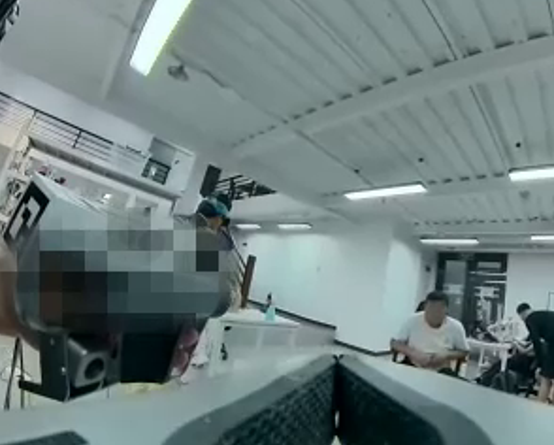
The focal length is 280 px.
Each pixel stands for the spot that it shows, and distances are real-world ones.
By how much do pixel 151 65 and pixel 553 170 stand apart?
3.69m

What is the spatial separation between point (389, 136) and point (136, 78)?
9.819ft

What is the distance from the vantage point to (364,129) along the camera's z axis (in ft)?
9.66

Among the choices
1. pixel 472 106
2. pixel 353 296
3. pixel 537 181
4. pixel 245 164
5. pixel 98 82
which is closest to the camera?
pixel 472 106

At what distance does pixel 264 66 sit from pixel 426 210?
3.94 meters

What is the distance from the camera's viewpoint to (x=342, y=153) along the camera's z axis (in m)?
3.66

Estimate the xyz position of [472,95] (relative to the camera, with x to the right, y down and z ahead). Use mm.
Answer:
(1603, -1103, 1895)

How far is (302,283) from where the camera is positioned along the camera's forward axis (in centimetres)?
630.4

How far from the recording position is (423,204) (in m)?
4.62

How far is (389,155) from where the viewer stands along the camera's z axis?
3.33 m

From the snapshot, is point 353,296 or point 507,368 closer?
point 507,368

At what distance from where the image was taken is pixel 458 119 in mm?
2250

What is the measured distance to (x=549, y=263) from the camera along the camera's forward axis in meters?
3.93

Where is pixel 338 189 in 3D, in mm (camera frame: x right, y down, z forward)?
(1071, -591, 4917)

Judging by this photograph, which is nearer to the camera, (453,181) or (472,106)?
(472,106)

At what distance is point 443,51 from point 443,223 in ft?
14.48

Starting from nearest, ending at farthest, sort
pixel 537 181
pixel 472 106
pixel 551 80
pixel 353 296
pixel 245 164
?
pixel 551 80 → pixel 472 106 → pixel 537 181 → pixel 245 164 → pixel 353 296

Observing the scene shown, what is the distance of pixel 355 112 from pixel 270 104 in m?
1.02

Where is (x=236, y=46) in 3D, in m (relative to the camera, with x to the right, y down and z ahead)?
(-0.404, -1.511, 2.264)

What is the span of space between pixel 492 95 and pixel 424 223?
3979mm

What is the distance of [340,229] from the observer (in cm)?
592.6

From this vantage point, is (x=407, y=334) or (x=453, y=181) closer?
(x=407, y=334)

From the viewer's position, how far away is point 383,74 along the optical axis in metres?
2.09
